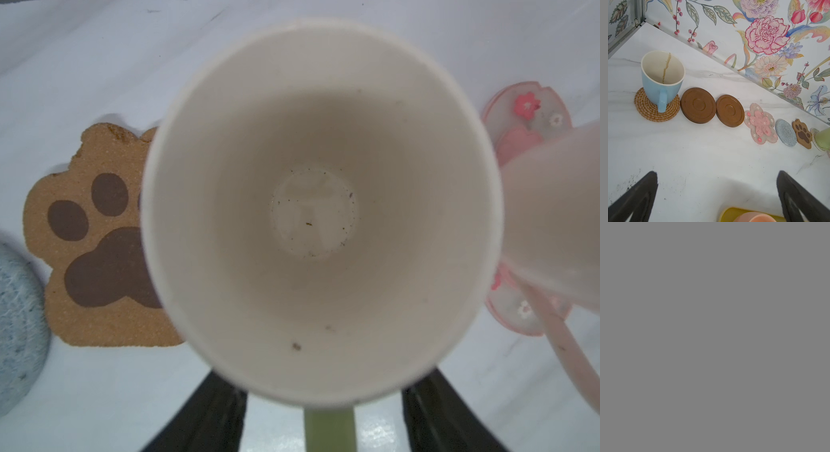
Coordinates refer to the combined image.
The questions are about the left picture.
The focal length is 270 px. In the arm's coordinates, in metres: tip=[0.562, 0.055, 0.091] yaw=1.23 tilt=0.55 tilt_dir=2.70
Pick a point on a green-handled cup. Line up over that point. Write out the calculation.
Green-handled cup: at (322, 203)
Spot straight below the gripper: (311, 296)
Error right in the picture ≈ 0.006 m
Error up in the picture ≈ 0.053 m
Picture right, in the arm's axes = (cos(yaw), sin(yaw)) = (cos(1.23), sin(1.23)) = (0.334, 0.942)
Picture up, in the arm's axes = (-sin(yaw), cos(yaw)) = (-0.942, 0.334)
Move = error right × picture right + error up × picture up = 0.006 × (0.334, 0.942) + 0.053 × (-0.942, 0.334) = (-0.048, 0.023) m
Goal = tip + move = (0.562, 0.055) + (-0.048, 0.023) = (0.514, 0.078) m
Length of the move = √((-0.048)² + 0.023²) = 0.053 m
Lined up already (within 0.02 m)? 0.053 ≥ 0.02, so no
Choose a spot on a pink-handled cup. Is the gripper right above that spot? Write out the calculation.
Pink-handled cup: at (596, 203)
Spot straight below the gripper: (311, 296)
Error right in the picture ≈ 0.088 m
Error up in the picture ≈ 0.048 m
Picture right, in the arm's axes = (cos(yaw), sin(yaw)) = (cos(1.23), sin(1.23)) = (0.334, 0.942)
Picture up, in the arm's axes = (-sin(yaw), cos(yaw)) = (-0.942, 0.334)
Move = error right × picture right + error up × picture up = 0.088 × (0.334, 0.942) + 0.048 × (-0.942, 0.334) = (-0.016, 0.099) m
Goal = tip + move = (0.562, 0.055) + (-0.016, 0.099) = (0.546, 0.154) m
Length of the move = √((-0.016)² + 0.099²) = 0.100 m
Lined up (within 0.02 m)? 0.100 ≥ 0.02, so no
